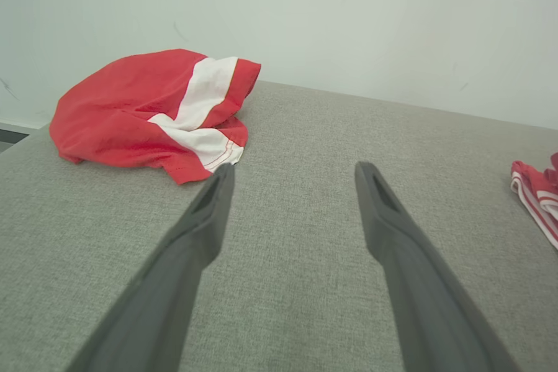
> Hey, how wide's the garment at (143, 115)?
19.1 cm
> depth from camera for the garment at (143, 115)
26.1 cm
